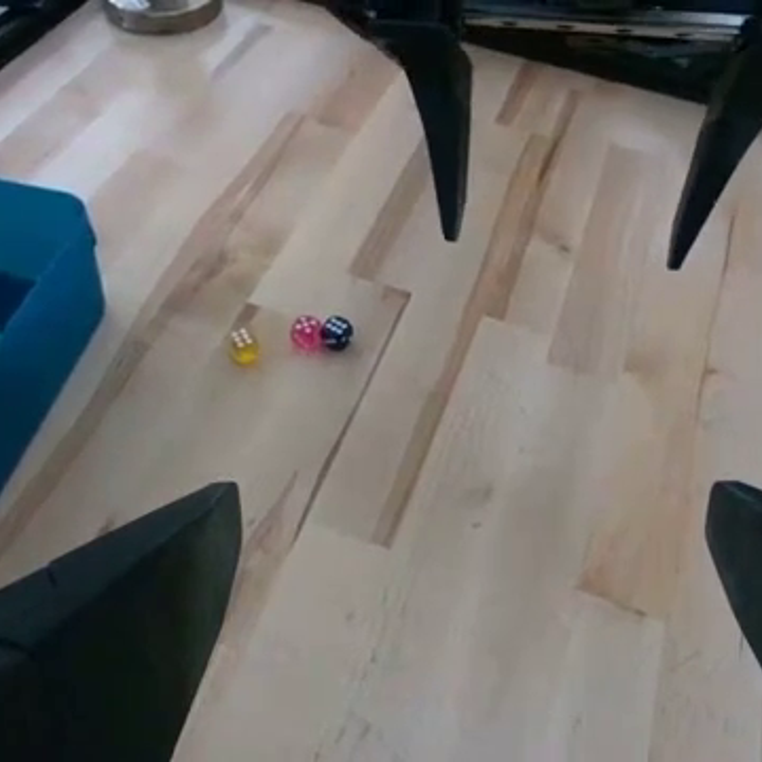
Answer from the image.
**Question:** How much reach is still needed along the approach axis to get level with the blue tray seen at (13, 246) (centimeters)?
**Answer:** 28.1

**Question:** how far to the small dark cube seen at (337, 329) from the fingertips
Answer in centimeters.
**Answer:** 28.1

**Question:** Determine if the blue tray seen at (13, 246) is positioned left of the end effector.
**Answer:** yes

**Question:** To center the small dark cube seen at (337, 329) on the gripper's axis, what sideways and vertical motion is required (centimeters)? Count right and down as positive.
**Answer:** [-5.5, 4.4]

